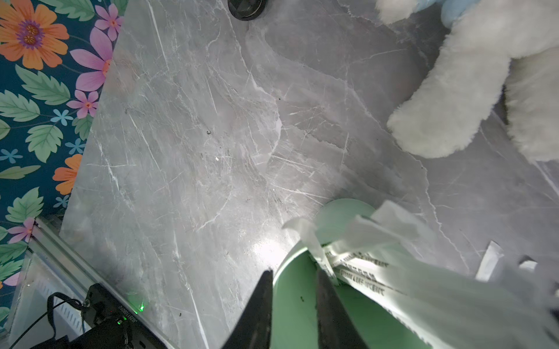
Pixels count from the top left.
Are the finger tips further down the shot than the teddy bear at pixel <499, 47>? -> Yes.
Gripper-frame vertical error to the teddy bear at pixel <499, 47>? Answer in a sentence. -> Move 100 mm up.
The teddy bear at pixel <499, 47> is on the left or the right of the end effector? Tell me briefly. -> My answer: right.
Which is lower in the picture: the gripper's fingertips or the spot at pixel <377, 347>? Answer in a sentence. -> The spot at pixel <377, 347> is lower in the picture.
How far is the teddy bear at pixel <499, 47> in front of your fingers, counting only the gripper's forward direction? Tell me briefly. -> Approx. 122 mm.
